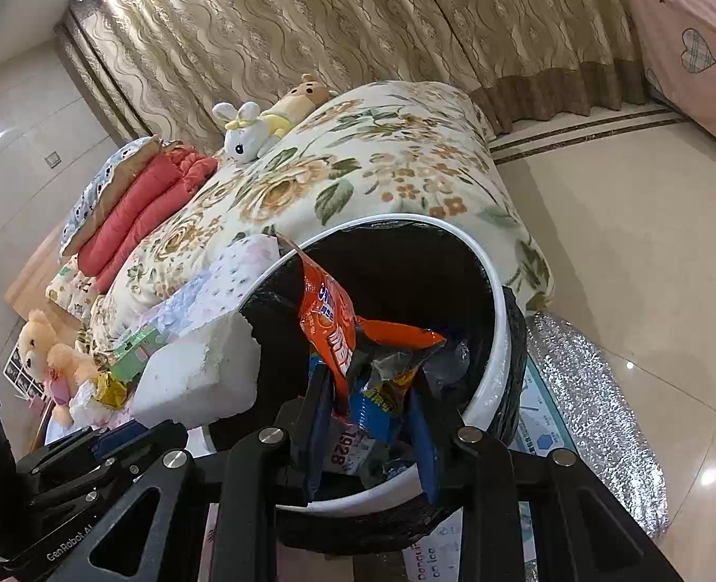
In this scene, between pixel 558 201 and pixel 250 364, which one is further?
pixel 558 201

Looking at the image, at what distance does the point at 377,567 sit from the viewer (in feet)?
0.819

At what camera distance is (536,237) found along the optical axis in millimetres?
795

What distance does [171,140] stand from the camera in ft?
4.750

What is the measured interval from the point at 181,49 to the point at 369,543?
1886mm

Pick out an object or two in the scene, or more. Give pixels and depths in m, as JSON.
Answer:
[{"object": "orange snack wrapper", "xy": [328, 330], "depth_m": 0.119}]

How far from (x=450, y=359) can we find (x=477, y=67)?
1.393 m

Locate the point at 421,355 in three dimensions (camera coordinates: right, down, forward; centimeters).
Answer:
(2.3, 2.3, 11.4)

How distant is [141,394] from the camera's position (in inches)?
5.61

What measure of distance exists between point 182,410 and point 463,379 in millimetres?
169

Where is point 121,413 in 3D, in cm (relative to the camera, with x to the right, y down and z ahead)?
(-32.3, 16.6, 32.8)

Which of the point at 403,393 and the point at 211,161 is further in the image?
the point at 211,161

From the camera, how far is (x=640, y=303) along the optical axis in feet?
1.681

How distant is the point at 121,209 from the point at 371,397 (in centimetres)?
110.6

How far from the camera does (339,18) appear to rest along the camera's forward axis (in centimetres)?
102.3

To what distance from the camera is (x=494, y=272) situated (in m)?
0.150

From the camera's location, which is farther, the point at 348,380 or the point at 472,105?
the point at 472,105

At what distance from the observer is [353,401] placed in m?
0.104
